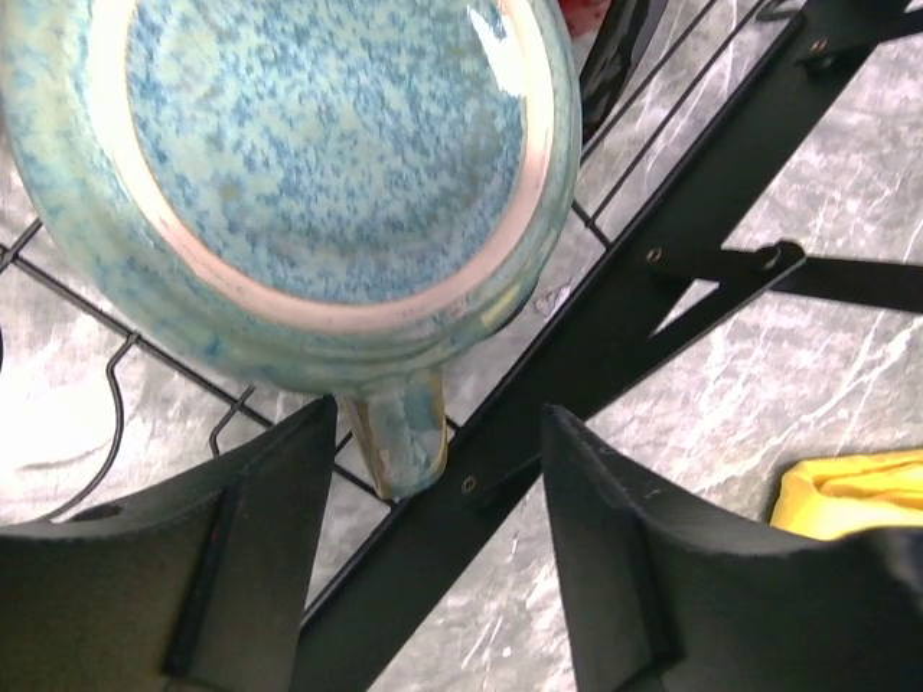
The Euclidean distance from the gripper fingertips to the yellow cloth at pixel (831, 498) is two hundred thirty-five millimetres.
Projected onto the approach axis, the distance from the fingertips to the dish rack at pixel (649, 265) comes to fifty-nine millimetres.
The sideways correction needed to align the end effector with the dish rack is sixty-eight millimetres to the right.
